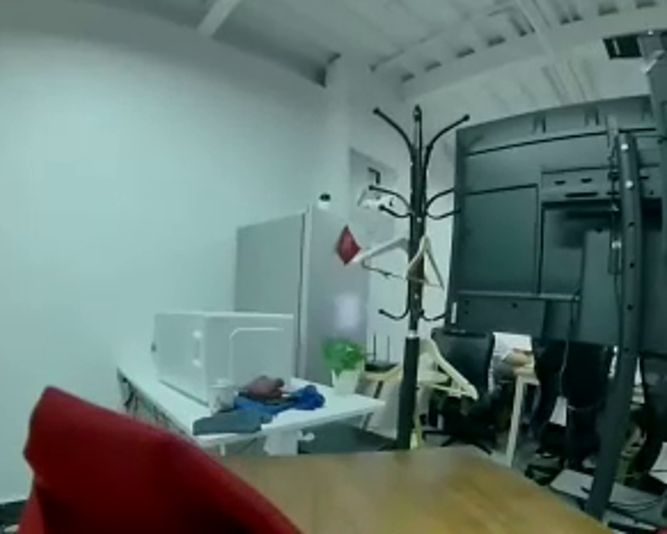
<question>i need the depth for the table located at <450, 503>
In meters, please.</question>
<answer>About 0.43 m from the camera.</answer>
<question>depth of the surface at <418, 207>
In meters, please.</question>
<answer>About 1.12 m from the camera.</answer>
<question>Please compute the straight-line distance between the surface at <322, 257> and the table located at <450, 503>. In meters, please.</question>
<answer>Looks like 1.22 m.</answer>
